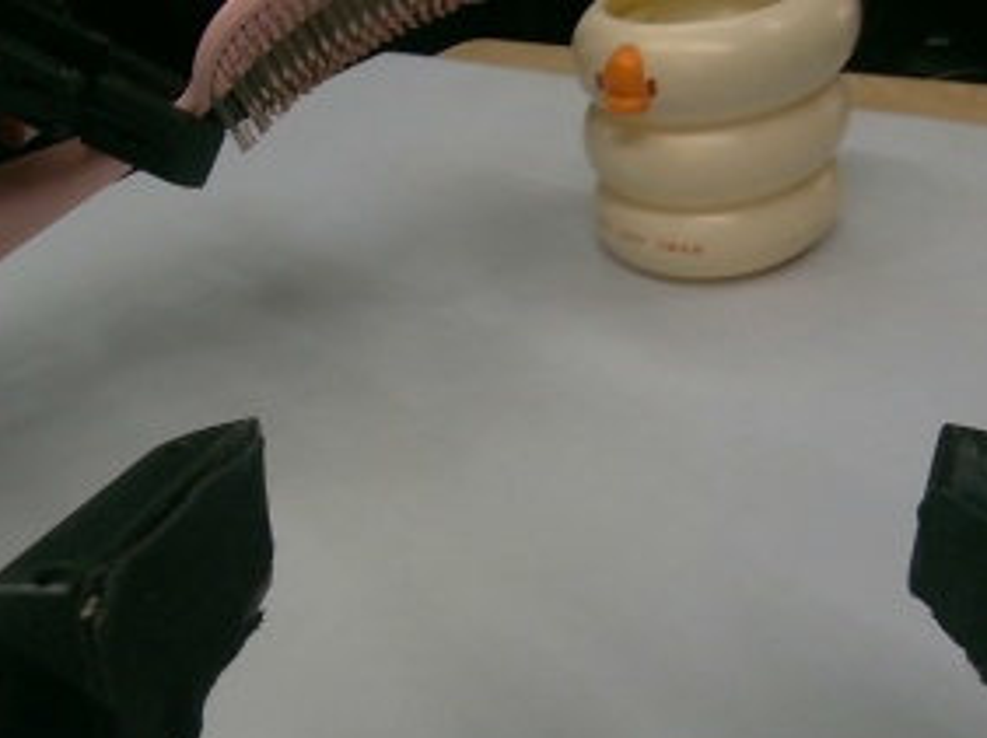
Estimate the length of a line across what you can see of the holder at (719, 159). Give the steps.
Actual size ≈ 9.2 cm
Edges: (586, 139), (838, 139)
Apparent size = 838 − 586 = 252 px
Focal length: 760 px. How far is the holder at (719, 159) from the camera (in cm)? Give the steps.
Distance = focal length × actual size ÷ apparent size = 760 × 9.2 ÷ 252 = 27.7 cm
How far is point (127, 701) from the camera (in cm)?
6.5
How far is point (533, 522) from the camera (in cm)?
23.2
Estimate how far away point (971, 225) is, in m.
0.304
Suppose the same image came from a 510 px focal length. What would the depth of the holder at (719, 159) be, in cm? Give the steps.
Distance = focal length × actual size ÷ apparent size = 510 × 9.2 ÷ 252 = 18.6 cm
